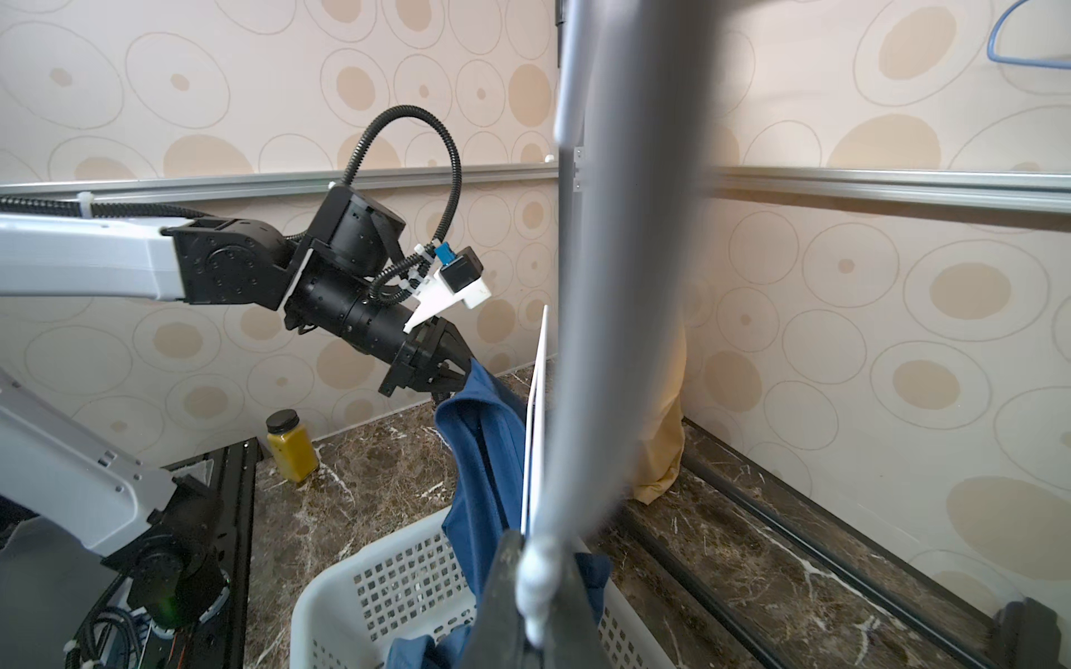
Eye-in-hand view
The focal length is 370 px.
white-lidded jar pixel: Not visible.
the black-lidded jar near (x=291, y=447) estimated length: 0.114 m.
